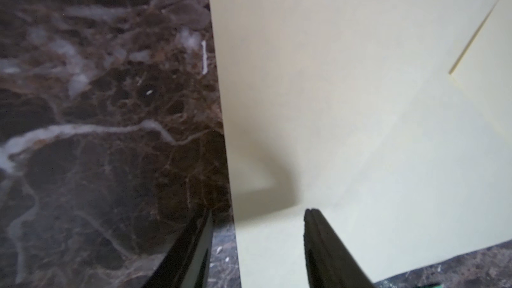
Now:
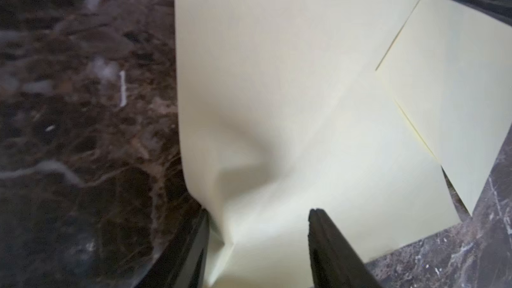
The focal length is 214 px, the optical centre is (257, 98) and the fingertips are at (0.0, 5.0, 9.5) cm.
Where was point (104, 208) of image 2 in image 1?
[191, 165]
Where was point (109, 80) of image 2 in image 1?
[194, 50]
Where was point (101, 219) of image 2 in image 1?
[188, 175]
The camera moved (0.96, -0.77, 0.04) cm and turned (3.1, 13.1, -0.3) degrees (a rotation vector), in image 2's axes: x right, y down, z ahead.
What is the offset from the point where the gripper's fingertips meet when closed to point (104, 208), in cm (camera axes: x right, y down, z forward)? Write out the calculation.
Match in image 1: (191, 165)
Lens distortion: small
Without the rotation = (191, 165) rotated by (-3.1, -13.1, 0.3) degrees = (130, 185)
Disparity in x = 130 − 104 = 26 px
Pixels from centre = 130 − 257 = -127 px
Depth = (focal length × move right − pixels from centre × move ahead) ÷ disparity = (214 × 0.96 − (-127) × 0.04) ÷ 26 = (205.44 − (-5.08)) ÷ 26 = 210.52 ÷ 26 = 8.1 cm
Right of the camera ≈ -5.8 cm
Down from the camera ≈ 3.9 cm
From the fingertips = (right, down, depth) − fingertips = (-5.8, 3.9, 8.1) − (0.0, 5.0, 9.5) = (-5.8, -1.1, -1.4) cm
Is that point where the fingertips would close? no
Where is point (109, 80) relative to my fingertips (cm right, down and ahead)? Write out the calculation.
Match in image 1: (194, 50)
Lens distortion: small
Without the rotation = (194, 50) rotated by (-3.1, -13.1, 0.3) degrees = (137, 57)
Disparity in x = 137 − 109 = 28 px
Pixels from centre = 137 − 257 = -120 px
Depth = (focal length × move right − pixels from centre × move ahead) ÷ disparity = (214 × 0.96 − (-120) × 0.04) ÷ 28 = (205.44 − (-4.8)) ÷ 28 = 210.24 ÷ 28 = 7.5 cm
Right of the camera = (x − centre x) × depth ÷ focal length = (109 − 257) × 7.5 ÷ 214 = -5.2 cm
Down from the camera = (y − centre y) × depth ÷ focal length = (80 − 98) × 7.5 ÷ 214 = -0.6 cm
From the fingertips = (right, down, depth) − fingertips = (-5.2, -0.6, 7.5) − (0.0, 5.0, 9.5) = (-5.2, -5.6, -2.0) cm
Is that point where the fingertips would close? no
